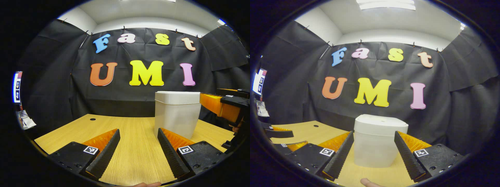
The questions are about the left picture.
> Based on this photo, what's the distance between the wooden table near (130,122) and the white desktop bin near (176,115)? A rough figure will do. Say it as you would aloud.
forty centimetres
> Based on this photo, what's the distance between the surface at (139,83) and the surface at (94,113)? A rough figure will do. Say it as you would aloud.
fifty-six centimetres
> Based on this photo, what's the distance between the surface at (122,89) and the surface at (162,138)? A rough figure will do. Say it as you would aloud.
sixty-eight centimetres
> Based on this photo, what's the distance between the surface at (192,53) and the surface at (90,147)? A rough figure will do. Say it as you would aloud.
one hundred seventeen centimetres
> Given the white desktop bin near (176,115) and the wooden table near (130,122), return the one closer to the camera.
the white desktop bin
> the camera and the surface at (94,113) less than 50 centimetres apart? Reply YES or NO.
NO
> What's the depth to the surface at (81,115)? A rough figure will do. Say it as you would aloud.
eighty-two centimetres
> Of the surface at (162,138) and the surface at (139,83), which sits deeper in the scene?
the surface at (139,83)
